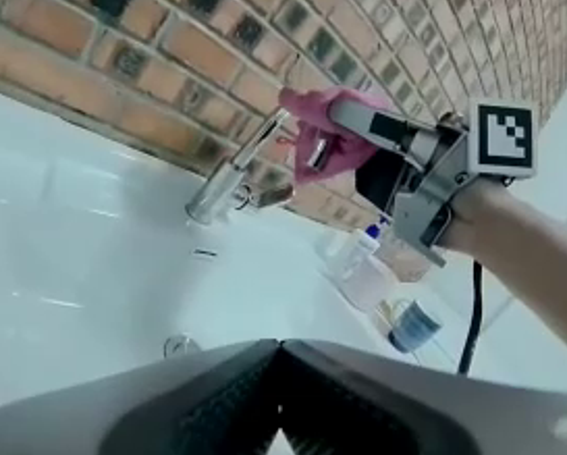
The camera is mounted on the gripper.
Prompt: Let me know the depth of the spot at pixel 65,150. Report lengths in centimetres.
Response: 34.5

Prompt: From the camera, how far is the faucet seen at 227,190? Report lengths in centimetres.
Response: 46.4

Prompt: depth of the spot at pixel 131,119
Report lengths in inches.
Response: 15.5

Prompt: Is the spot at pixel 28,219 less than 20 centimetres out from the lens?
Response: Nope

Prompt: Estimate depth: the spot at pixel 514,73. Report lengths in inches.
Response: 32.0

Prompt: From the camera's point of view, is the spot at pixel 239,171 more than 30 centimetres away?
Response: Yep

